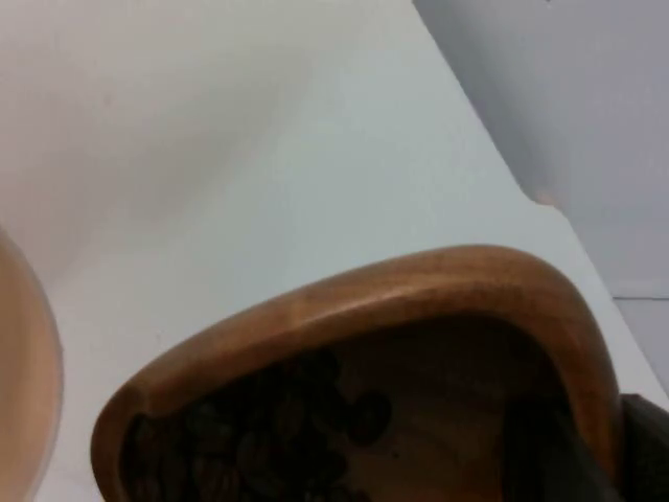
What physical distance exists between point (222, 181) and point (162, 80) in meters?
0.066

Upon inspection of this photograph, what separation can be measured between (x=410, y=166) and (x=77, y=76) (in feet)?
0.775

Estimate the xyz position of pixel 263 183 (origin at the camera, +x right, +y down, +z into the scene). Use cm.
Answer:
(-4.4, -5.5, 40.4)

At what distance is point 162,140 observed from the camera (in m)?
0.367

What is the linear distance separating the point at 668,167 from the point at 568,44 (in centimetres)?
11.5

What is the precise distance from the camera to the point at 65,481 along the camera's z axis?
1.096 feet

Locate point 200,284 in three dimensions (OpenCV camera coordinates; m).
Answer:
(-0.079, 0.009, 0.378)

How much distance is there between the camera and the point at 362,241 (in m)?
0.449

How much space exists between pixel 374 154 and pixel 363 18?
9.5 cm

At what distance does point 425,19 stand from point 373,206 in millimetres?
169

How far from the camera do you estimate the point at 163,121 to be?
0.368m

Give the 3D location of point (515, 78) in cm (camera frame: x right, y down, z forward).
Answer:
(14.0, -14.6, 49.2)

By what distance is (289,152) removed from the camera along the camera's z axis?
0.416 meters

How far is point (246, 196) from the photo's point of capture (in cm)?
39.7

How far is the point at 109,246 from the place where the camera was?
1.145 ft

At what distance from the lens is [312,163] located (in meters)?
0.425

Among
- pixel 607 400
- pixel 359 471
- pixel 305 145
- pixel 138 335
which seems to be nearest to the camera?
pixel 607 400

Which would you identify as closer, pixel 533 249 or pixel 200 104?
pixel 200 104

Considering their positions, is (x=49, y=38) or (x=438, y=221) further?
(x=438, y=221)

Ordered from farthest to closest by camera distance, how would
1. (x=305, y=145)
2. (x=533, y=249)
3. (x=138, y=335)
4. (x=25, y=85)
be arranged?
1. (x=533, y=249)
2. (x=305, y=145)
3. (x=138, y=335)
4. (x=25, y=85)

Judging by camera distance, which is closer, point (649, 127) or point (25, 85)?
point (25, 85)

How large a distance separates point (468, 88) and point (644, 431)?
468 mm

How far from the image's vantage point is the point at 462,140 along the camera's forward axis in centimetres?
50.8
